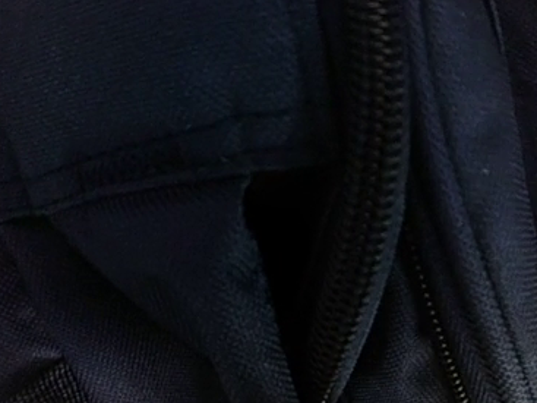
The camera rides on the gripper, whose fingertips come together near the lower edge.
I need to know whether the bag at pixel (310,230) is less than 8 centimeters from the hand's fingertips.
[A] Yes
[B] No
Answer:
[A]
